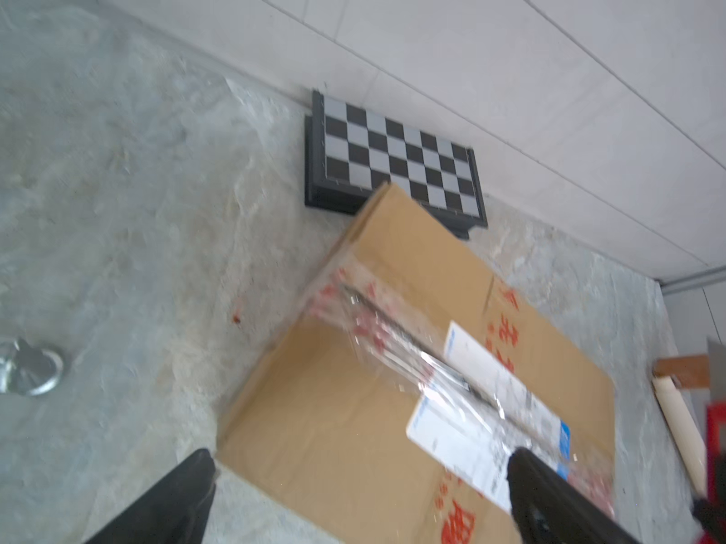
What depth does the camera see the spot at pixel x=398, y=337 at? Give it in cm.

The camera is 18.4 cm from the spot at pixel x=398, y=337.

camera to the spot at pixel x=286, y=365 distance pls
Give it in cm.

Its depth is about 16.2 cm.

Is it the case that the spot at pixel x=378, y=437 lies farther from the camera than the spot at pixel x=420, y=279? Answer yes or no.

No

